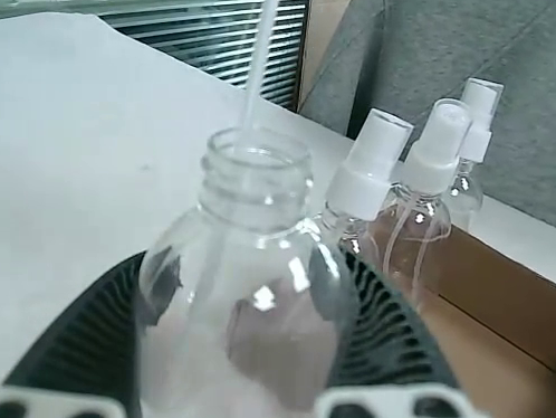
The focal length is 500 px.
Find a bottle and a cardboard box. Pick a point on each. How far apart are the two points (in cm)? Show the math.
Bottle: at (481, 95), depth ≈ 27.6 cm
Cardboard box: at (518, 340), depth ≈ 32.9 cm
Difference in the image plane ≈ 15.8 cm
Depth difference = 32.9 - 27.6 = 5.3 cm
Straight-line distance = √(difference in the image plane² + depth difference²) = √(15.8² + 5.3²) = 16.7 cm
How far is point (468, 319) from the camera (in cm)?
34.8
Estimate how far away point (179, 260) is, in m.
0.102
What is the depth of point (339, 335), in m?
0.101
